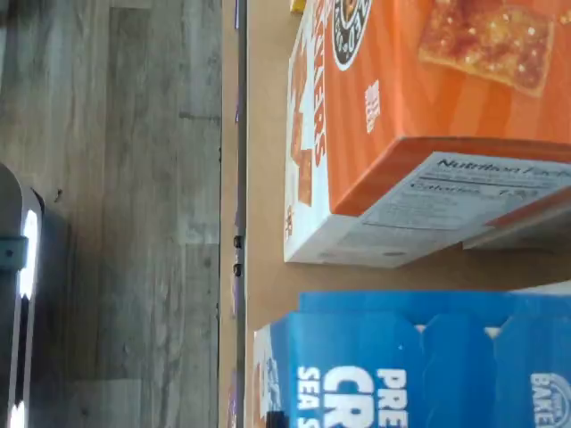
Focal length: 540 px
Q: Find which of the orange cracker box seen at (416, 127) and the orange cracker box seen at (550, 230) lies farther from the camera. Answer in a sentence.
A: The orange cracker box seen at (550, 230) is the farther one.
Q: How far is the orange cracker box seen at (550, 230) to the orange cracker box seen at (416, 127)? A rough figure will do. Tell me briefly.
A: Close to 19 cm.
